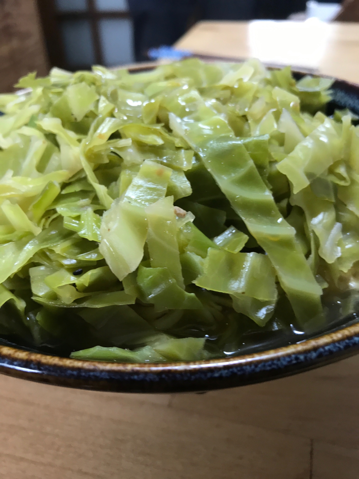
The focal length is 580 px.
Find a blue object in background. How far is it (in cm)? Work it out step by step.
Location: (168, 53)
Edge pixels: (147, 53), (191, 54)
Span in the image = √((191 - 147)² + (54 - 53)²) = 44 px
Real span ≈ 9.0 cm
Depth = focal length × real span / span in the image = 580 × 9.0 / 44 = 118.6 cm
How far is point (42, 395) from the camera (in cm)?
72.3
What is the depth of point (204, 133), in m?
0.701
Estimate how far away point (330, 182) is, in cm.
70.4
